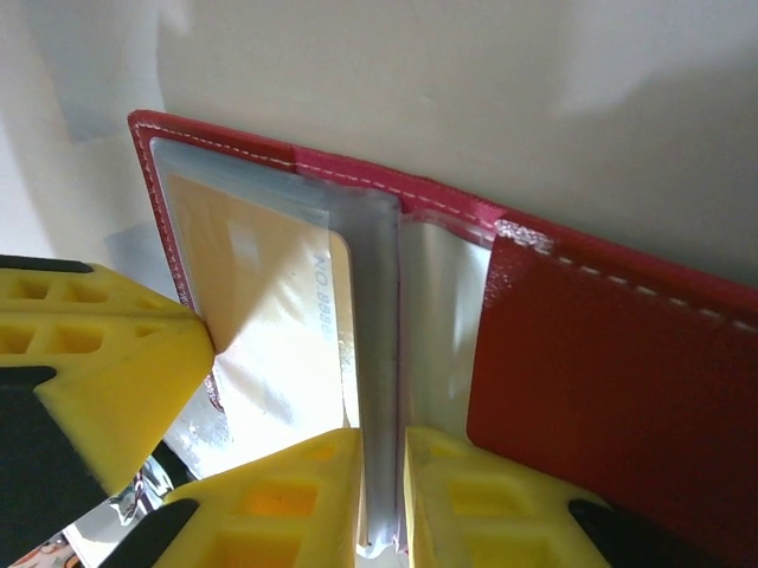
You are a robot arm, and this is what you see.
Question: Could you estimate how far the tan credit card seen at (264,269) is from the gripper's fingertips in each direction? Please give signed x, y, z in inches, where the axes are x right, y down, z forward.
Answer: (-0.9, -1.4, -0.2)

